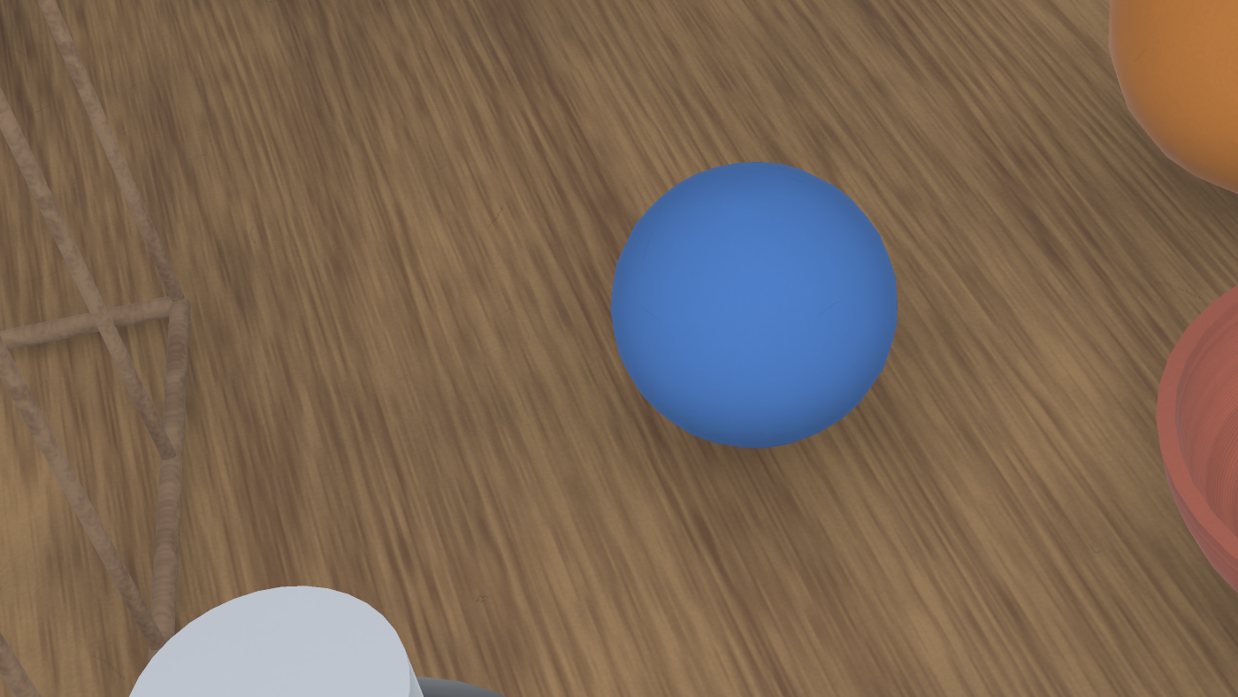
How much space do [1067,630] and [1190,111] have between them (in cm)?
10.9

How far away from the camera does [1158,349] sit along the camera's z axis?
375mm

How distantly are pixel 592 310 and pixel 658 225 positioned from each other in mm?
64

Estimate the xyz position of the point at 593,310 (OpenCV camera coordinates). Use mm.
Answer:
(-5, -8, 409)

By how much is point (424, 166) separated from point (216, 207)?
5.1 centimetres

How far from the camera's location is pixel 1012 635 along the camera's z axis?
33.2 centimetres

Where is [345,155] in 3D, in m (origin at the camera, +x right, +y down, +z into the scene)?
(-0.067, -0.047, 0.462)

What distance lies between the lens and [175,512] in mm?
379

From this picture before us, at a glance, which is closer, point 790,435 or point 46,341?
point 790,435

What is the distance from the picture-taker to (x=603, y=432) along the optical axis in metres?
0.38

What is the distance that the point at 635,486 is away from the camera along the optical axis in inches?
14.60

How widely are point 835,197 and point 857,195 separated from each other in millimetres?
74

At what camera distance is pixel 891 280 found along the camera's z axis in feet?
1.16

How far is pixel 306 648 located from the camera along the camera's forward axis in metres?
0.19

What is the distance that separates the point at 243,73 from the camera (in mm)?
495

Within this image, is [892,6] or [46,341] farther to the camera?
[892,6]

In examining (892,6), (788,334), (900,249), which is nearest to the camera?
(788,334)
